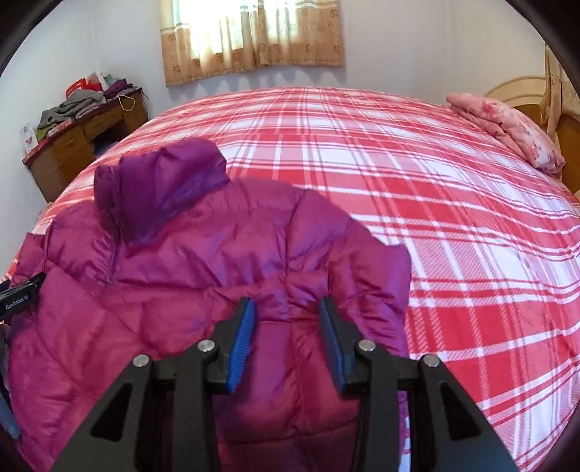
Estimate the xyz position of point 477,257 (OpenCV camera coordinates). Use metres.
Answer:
(0.166, 0.007, 0.143)

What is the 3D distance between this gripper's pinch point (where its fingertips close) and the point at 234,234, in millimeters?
57

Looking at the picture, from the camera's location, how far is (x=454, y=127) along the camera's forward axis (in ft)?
1.344

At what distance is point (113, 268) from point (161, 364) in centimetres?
12.0

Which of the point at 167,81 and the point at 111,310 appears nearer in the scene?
the point at 111,310

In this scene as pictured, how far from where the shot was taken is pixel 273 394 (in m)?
0.085

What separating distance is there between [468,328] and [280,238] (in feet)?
0.460

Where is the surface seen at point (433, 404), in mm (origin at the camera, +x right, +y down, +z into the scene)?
(43, 46, 44)

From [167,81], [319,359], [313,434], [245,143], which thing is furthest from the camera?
[167,81]

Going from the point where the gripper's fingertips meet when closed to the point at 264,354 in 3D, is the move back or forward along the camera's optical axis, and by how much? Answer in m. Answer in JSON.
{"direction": "back", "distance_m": 0.030}

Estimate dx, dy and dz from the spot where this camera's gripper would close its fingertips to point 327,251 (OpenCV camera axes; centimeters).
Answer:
(2.4, -3.5, 0.7)

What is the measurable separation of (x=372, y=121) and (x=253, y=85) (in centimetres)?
165.3

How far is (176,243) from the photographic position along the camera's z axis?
0.135 metres

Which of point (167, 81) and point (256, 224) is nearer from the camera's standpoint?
point (256, 224)

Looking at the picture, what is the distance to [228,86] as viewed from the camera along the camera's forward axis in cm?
153.0

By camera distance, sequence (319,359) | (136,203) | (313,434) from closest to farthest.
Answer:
(313,434) < (319,359) < (136,203)

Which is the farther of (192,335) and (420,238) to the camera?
(420,238)

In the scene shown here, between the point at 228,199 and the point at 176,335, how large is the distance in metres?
0.101

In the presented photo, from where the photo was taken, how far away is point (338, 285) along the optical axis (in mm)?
119

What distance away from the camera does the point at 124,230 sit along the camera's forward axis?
0.471 feet

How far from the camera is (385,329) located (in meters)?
0.099

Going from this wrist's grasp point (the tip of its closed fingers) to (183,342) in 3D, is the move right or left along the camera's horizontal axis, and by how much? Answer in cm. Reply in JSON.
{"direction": "left", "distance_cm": 5.4}

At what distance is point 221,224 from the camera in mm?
144

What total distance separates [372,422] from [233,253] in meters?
0.110

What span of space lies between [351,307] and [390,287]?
24mm

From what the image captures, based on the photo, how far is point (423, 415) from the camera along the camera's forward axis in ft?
0.150

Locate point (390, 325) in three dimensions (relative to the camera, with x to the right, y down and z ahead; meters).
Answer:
(0.052, 0.038, 0.100)
